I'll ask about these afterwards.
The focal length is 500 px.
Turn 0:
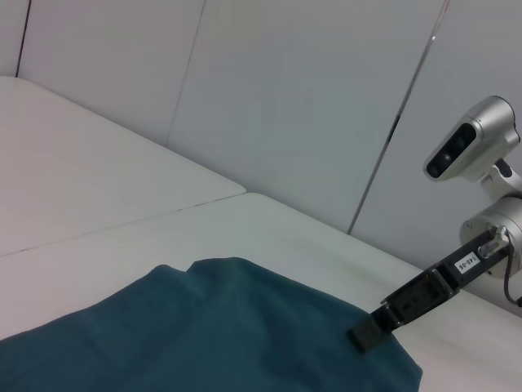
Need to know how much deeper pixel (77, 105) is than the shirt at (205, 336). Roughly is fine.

62 cm

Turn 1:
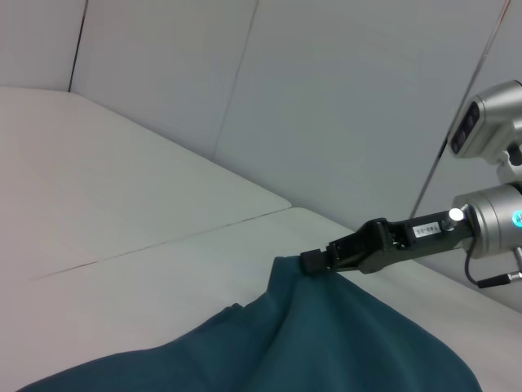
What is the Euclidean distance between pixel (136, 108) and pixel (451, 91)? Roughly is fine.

62 cm

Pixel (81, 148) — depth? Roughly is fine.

78 cm

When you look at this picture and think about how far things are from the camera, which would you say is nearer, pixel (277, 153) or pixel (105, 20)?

Pixel (277, 153)

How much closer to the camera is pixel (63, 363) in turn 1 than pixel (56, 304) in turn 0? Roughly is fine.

5 cm

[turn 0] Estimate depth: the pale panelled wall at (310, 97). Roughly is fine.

82 cm

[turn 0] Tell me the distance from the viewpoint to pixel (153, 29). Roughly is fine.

93 cm

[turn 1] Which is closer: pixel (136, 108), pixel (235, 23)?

Pixel (235, 23)

